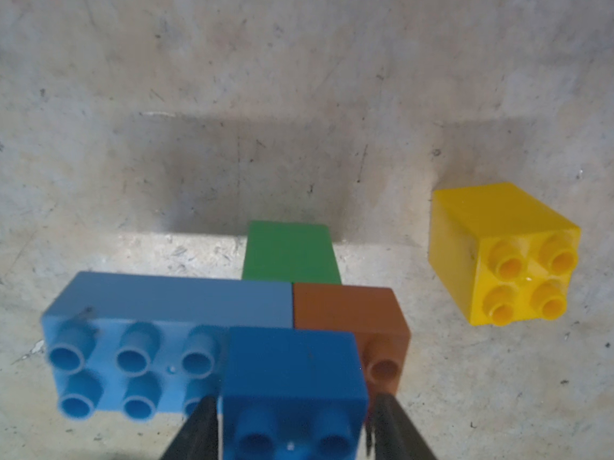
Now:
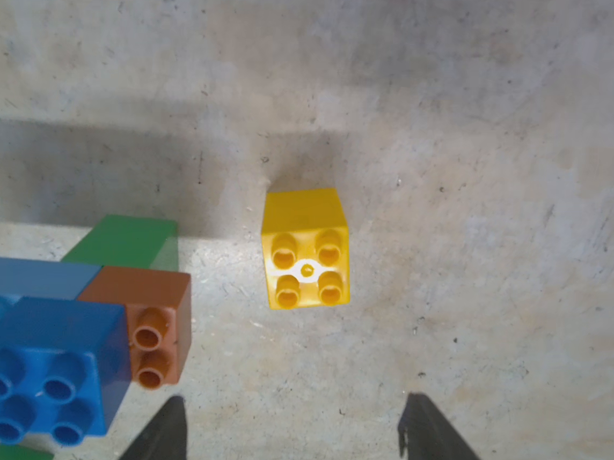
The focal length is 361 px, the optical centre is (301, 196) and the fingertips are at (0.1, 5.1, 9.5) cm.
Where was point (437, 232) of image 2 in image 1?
[610, 229]
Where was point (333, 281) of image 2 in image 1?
[556, 291]
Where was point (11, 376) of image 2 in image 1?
[278, 432]
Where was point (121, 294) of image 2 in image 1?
[338, 318]
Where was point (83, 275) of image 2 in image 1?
[283, 296]
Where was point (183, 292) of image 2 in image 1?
[399, 314]
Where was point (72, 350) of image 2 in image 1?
[344, 397]
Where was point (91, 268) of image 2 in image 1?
[284, 287]
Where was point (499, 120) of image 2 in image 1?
out of view
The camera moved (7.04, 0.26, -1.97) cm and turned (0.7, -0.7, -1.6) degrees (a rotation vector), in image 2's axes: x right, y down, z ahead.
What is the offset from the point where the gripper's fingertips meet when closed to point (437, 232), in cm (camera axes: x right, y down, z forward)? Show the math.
Same point in image 1: (610, 229)
Lens distortion: small
Without the rotation = (610, 229) rotated by (-0.7, 0.7, 1.6) degrees = (617, 243)
Shift in x = 617 - 437 = 180 px
Pixels from centre = 617 - 301 = 316 px
Depth = (focal length × move right - pixels from centre × move ahead) / shift = (361 × 7.04 - 316 × (-1.97)) / 180 = (2541.44 - (-622.52)) / 180 = 3163.96 / 180 = 17.6 cm
Right of the camera ≈ 6.6 cm
Down from the camera ≈ 1.6 cm
Offset = (right, down, depth) - fingertips = (6.6, 1.6, 17.6) - (0.1, 5.1, 9.5) = (6.5, -3.5, 8.1) cm
Would closing now pinch that exact spot? no
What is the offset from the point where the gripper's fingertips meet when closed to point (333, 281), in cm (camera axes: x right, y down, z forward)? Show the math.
Same point in image 1: (556, 291)
Lens distortion: small
Without the rotation = (556, 291) rotated by (-0.7, 0.7, 1.6) degrees = (561, 304)
Shift in x = 561 - 333 = 228 px
Pixels from centre = 561 - 301 = 260 px
Depth = (focal length × move right - pixels from centre × move ahead) / shift = (361 × 7.04 - 260 × (-1.97)) / 228 = (2541.44 - (-512.2)) / 228 = 3053.64 / 228 = 13.4 cm
Right of the camera ≈ 1.2 cm
Down from the camera ≈ 2.9 cm
Offset = (right, down, depth) - fingertips = (1.2, 2.9, 13.4) - (0.1, 5.1, 9.5) = (1.1, -2.2, 3.9) cm
Would closing now pinch that exact spot? no
